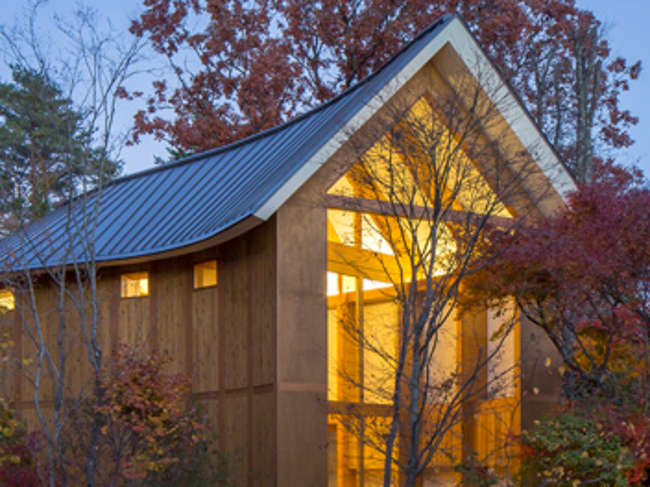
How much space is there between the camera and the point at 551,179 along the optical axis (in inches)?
593

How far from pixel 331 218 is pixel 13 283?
4796 millimetres

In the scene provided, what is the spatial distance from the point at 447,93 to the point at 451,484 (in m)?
5.60

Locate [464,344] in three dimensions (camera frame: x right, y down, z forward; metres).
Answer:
(2.02, 1.46, 15.93)

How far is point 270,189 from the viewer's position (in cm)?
1277

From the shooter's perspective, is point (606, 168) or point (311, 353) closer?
point (311, 353)

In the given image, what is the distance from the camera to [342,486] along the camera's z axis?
1434 centimetres

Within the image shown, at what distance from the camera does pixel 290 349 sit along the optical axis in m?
13.2

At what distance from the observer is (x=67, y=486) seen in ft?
42.2

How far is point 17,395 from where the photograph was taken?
16892mm

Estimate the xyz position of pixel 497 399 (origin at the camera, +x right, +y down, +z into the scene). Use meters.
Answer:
(2.42, 2.19, 15.46)

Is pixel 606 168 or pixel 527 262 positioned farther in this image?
pixel 606 168

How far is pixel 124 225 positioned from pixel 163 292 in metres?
1.41

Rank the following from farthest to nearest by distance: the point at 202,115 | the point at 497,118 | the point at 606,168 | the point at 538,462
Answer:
the point at 202,115 > the point at 606,168 > the point at 497,118 > the point at 538,462

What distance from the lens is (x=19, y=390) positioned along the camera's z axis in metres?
17.0

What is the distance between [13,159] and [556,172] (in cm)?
1353

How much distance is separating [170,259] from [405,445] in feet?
16.0

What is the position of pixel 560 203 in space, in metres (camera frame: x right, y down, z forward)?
(3.23, -0.55, 15.15)

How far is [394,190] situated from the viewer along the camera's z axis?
1253 cm

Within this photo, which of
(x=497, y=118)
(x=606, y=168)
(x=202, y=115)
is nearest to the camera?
(x=497, y=118)

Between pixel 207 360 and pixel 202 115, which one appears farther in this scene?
pixel 202 115

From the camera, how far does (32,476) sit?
1397 centimetres

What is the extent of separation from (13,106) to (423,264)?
26182 mm
